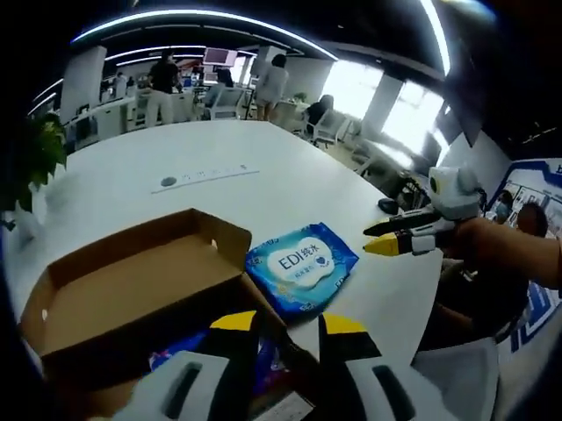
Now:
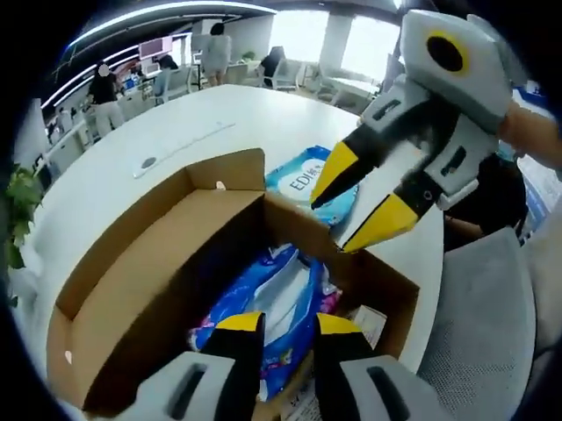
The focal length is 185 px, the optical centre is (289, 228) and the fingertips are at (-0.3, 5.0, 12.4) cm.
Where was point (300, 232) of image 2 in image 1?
[262, 320]
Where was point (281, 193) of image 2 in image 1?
[267, 267]
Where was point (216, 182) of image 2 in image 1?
[212, 239]
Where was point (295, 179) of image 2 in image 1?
[286, 256]
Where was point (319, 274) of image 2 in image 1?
[271, 353]
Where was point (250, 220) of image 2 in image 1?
[224, 292]
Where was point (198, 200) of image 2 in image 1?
[191, 249]
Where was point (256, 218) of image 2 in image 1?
[230, 292]
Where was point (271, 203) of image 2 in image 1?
[245, 286]
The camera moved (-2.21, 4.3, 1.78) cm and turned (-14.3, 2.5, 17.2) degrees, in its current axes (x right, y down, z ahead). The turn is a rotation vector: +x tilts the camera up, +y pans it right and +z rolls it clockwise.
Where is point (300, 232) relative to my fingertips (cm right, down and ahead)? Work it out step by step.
Match in image 1: (262, 320)
Lens distortion: too large to triangulate
Depth by eye ≈ 15.2 cm
Right of the camera = (x - centre x) × depth / focal length = (300 - 289) × 15.2 / 185 = 0.9 cm
Down from the camera = (y - centre y) × depth / focal length = (232 - 228) × 15.2 / 185 = 0.3 cm
Offset = (right, down, depth) - fingertips = (0.9, 0.3, 15.2) - (-0.3, 5.0, 12.4) = (1.2, -4.7, 2.8) cm
Is that point where the fingertips would close? no
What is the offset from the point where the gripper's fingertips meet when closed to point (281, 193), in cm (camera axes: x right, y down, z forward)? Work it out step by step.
Match in image 1: (267, 267)
Lens distortion: small
Without the rotation = (267, 267) rotated by (14.3, -2.5, -17.2) degrees = (265, 227)
Shift in y = 227 - 193 = 34 px
Pixels from centre = 227 - 228 = -1 px
Depth = (focal length × move down - pixels from centre × move ahead) / shift = (185 × 4.3 - (-1) × 1.78) / 34 = (795.5 - (-1.78)) / 34 = 797.28 / 34 = 23.4 cm
Right of the camera = (x - centre x) × depth / focal length = (281 - 289) × 23.4 / 185 = -1.0 cm
Down from the camera = (y - centre y) × depth / focal length = (193 - 228) × 23.4 / 185 = -4.4 cm
Offset = (right, down, depth) - fingertips = (-1.0, -4.4, 23.4) - (-0.3, 5.0, 12.4) = (-0.7, -9.4, 11.0) cm
Is that point where the fingertips would close? no
